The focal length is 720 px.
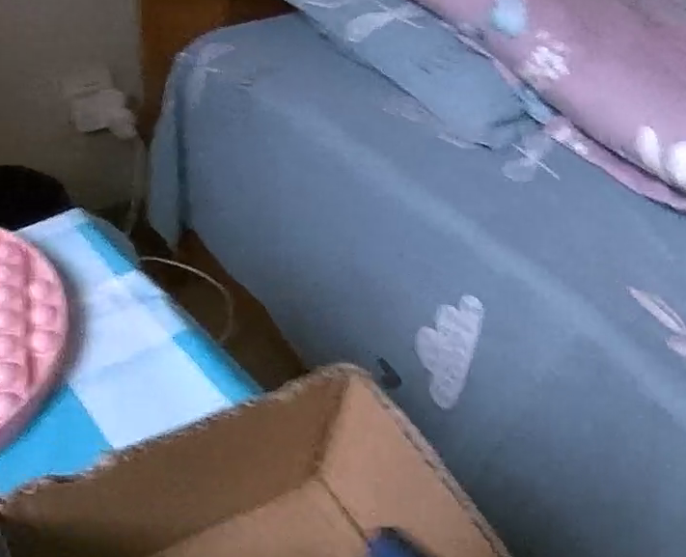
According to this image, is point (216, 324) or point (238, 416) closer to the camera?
point (238, 416)

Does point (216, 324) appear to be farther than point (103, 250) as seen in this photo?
Yes

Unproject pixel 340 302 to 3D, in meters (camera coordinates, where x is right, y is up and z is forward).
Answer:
(-0.003, -0.028, 0.832)

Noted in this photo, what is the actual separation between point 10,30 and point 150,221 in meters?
0.369

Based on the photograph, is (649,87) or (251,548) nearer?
(251,548)

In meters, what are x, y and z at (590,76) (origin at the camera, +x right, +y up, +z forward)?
(0.282, 0.225, 0.748)

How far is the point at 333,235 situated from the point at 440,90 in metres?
0.219

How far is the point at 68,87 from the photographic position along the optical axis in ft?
3.498

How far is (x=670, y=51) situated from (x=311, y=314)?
1.857 feet

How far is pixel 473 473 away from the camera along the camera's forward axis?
0.724m

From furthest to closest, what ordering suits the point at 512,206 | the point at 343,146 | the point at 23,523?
the point at 343,146 > the point at 512,206 > the point at 23,523

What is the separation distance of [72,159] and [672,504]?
102.0 centimetres

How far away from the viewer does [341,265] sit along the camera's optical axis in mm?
811

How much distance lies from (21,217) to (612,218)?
2.616 feet

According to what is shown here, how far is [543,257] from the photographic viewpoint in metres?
0.647

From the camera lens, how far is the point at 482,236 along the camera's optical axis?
66.3cm

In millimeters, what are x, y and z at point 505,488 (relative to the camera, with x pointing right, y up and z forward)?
(169, -205, 692)

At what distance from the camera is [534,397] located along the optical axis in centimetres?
64.0

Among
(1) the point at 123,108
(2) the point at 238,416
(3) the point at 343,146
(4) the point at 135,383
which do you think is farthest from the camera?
(1) the point at 123,108

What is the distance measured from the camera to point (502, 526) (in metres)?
0.705

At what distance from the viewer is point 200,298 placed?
1.120m

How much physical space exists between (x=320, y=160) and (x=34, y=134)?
1.822 ft

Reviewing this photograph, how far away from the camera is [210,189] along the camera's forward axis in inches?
38.26
